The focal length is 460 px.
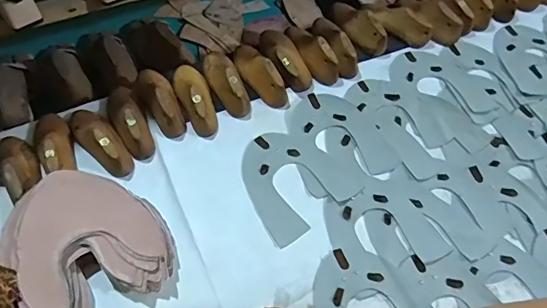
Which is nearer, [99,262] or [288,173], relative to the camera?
[99,262]

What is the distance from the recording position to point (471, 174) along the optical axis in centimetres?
70.3

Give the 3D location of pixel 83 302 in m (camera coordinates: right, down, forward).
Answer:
(-0.235, 0.184, 0.574)

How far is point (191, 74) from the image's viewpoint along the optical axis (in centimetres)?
75.5

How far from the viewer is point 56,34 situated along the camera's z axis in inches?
40.19

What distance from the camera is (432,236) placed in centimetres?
64.7

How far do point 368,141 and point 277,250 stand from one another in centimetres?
22.9

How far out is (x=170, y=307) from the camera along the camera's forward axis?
58.6cm

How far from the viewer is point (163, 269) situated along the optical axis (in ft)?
1.872

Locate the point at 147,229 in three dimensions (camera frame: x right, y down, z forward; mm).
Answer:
(-159, 96, 584)

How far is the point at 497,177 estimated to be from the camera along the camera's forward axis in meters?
0.702

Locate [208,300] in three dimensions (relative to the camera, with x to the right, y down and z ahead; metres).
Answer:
(-0.083, 0.187, 0.590)

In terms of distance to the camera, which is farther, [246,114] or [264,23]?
[264,23]

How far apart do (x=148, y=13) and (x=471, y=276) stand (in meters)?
0.856

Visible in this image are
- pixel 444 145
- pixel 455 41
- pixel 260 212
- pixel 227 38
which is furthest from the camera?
pixel 227 38

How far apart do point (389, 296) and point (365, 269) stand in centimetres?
4.5

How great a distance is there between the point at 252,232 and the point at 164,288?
0.136 meters

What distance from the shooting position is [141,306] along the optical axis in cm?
58.6

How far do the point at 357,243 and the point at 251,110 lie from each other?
0.897 feet

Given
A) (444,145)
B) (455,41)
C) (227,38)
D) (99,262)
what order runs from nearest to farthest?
(99,262) < (444,145) < (455,41) < (227,38)

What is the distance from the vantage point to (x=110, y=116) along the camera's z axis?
2.381 ft

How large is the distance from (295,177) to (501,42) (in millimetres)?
482

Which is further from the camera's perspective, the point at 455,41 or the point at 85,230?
the point at 455,41
